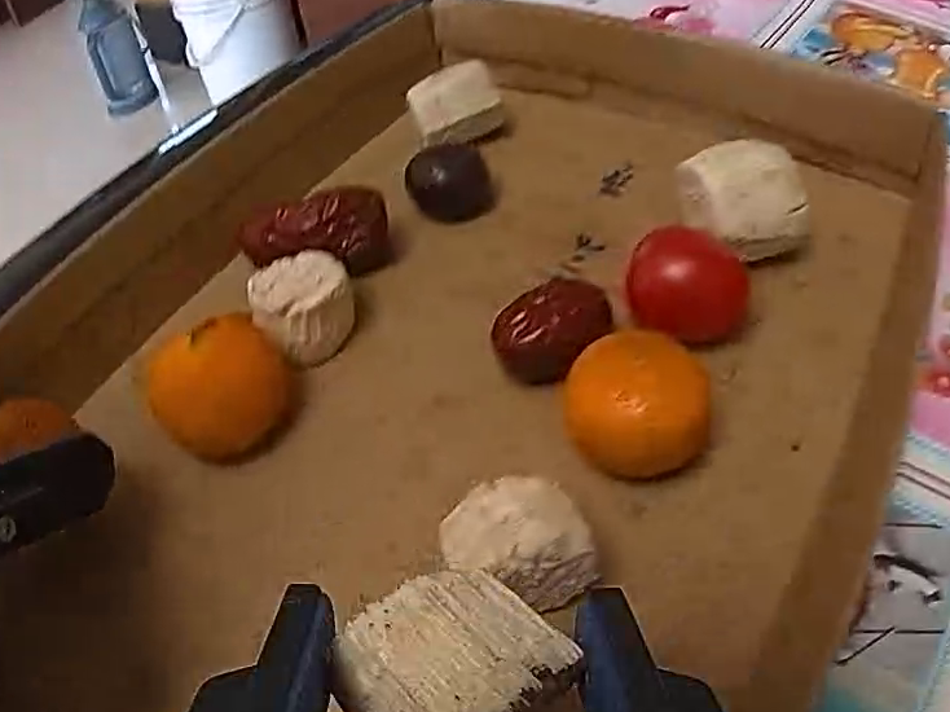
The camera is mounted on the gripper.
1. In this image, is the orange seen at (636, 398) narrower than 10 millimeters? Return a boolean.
false
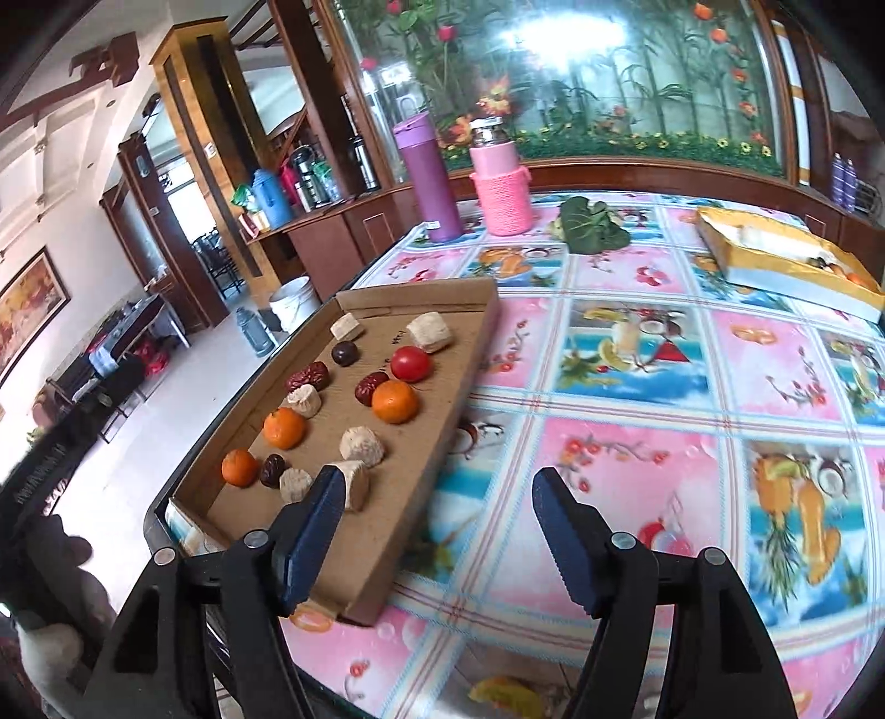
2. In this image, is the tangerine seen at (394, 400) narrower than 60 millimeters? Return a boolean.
true
